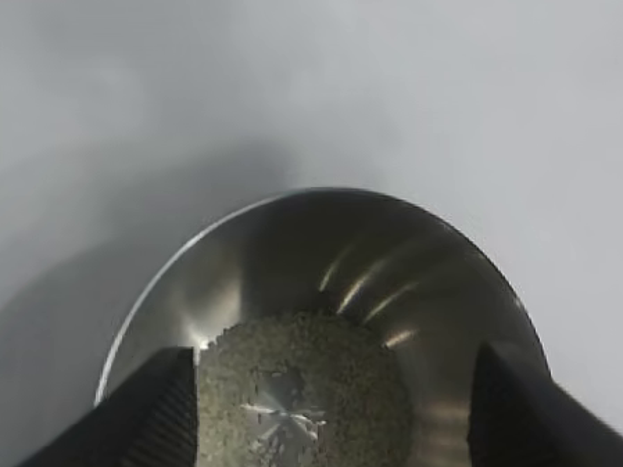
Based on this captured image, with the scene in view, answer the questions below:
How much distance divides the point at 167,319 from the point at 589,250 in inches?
10.95

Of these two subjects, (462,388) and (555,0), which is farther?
(555,0)

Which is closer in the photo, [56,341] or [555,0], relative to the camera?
[56,341]

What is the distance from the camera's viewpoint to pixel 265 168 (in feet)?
1.341

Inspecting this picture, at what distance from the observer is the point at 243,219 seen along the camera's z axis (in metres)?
0.325

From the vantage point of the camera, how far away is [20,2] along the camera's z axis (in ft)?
1.288

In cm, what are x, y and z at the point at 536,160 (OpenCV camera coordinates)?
(14.5, -4.8, 45.3)

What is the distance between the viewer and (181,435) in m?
0.111

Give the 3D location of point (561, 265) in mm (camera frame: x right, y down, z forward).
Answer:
(158, 20, 444)

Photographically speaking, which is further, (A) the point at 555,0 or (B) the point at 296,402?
(A) the point at 555,0

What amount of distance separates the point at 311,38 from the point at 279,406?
0.222 m

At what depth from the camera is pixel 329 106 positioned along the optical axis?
1.399 feet

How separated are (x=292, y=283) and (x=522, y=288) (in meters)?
0.157

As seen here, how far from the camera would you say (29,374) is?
352 millimetres

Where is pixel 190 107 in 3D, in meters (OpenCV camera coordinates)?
(-0.069, -0.072, 0.409)

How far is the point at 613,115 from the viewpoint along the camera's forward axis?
0.475 meters

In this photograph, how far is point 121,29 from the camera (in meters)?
0.407

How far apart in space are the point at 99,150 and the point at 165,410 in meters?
0.309

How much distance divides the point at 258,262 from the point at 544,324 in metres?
0.193

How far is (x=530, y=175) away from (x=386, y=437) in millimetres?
195

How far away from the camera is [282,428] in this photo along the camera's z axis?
0.350 m
